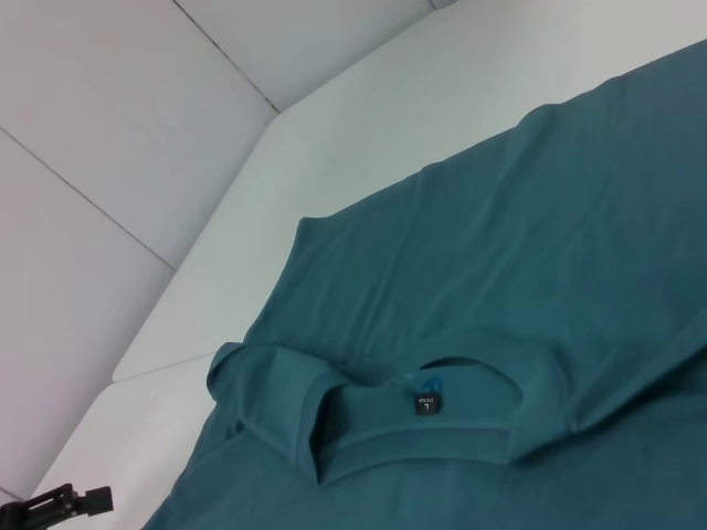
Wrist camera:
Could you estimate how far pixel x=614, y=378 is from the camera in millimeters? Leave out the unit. 341
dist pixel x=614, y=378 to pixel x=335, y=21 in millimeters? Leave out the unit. 866
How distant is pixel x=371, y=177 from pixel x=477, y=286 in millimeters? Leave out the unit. 306
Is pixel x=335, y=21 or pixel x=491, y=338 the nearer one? pixel x=491, y=338
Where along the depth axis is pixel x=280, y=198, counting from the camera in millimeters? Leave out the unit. 928
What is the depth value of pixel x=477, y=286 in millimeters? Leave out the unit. 474
